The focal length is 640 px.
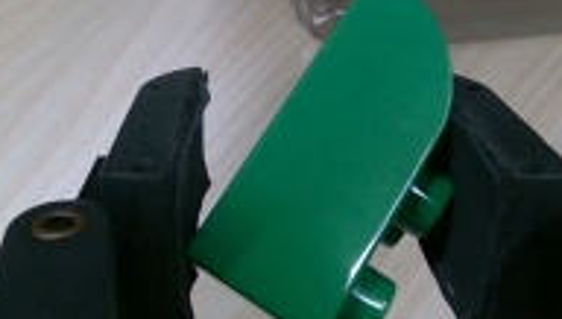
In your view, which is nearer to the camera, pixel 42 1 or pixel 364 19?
pixel 364 19

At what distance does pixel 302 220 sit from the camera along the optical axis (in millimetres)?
86

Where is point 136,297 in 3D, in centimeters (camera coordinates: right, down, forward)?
(-1.8, 1.7, 7.9)

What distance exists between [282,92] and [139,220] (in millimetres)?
186

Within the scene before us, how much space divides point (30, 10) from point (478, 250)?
254 mm

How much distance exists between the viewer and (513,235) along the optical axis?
7.7 centimetres

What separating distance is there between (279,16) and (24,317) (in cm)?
22.7

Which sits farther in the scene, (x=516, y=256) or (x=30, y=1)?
(x=30, y=1)

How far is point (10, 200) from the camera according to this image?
24.9 cm

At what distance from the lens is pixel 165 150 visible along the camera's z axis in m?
0.081

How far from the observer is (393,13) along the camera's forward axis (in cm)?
9.6

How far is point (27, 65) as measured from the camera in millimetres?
269

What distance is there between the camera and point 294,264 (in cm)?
8.5

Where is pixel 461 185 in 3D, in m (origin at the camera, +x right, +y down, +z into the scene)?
(0.024, 0.003, 0.088)

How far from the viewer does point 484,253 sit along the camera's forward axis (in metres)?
0.081

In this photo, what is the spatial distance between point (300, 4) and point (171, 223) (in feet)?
0.579

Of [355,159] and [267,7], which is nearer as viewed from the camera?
[355,159]
